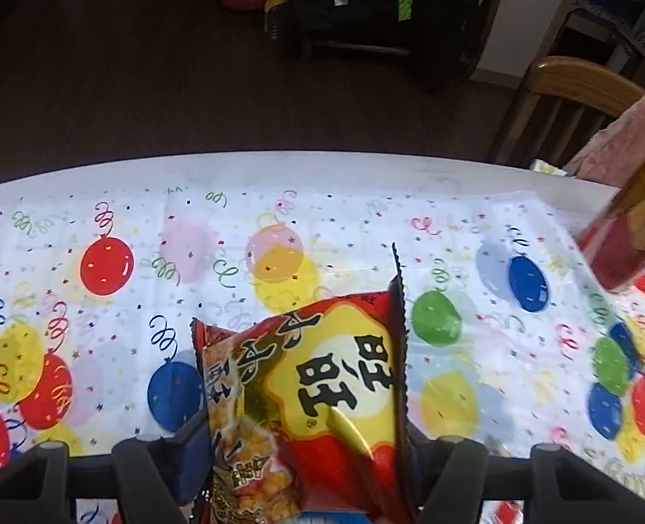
Q: For this photo, is the spot at pixel (x=527, y=17) or the spot at pixel (x=400, y=523) closer to the camera?
A: Pretty sure it's the spot at pixel (x=400, y=523).
Q: Tell me how much more distant the spot at pixel (x=235, y=353) is than the red bag near (x=313, y=405). Round it.
A: Close to 1 in.
Q: please estimate depth for the spot at pixel (x=291, y=6)
Round it.
A: 60 in from the camera.
